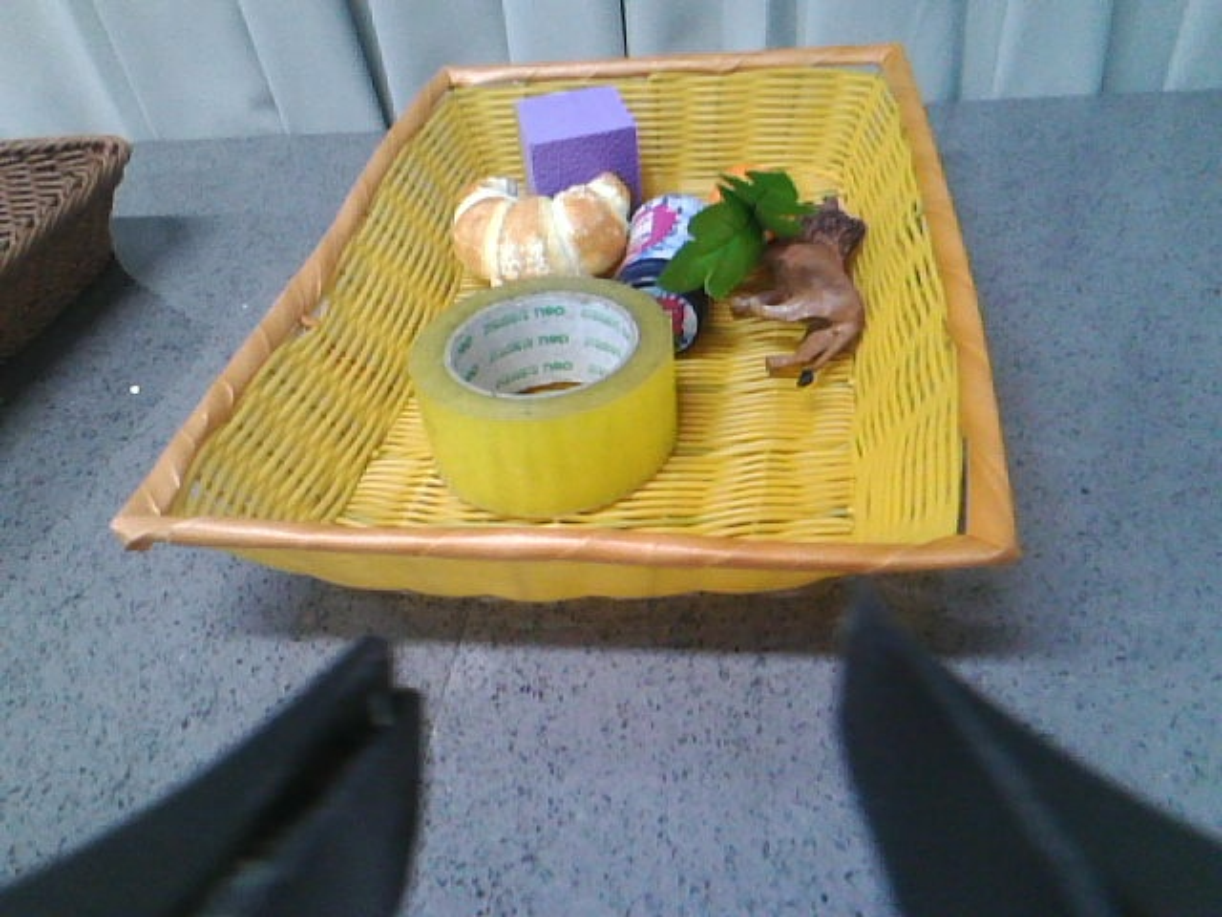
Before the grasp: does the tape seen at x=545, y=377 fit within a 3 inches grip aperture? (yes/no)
no

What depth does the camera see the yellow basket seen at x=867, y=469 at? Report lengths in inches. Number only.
14.7

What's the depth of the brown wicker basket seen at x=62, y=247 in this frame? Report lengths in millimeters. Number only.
537

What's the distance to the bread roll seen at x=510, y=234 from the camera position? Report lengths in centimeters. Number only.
48.1

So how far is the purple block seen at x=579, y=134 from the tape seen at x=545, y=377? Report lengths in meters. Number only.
0.143

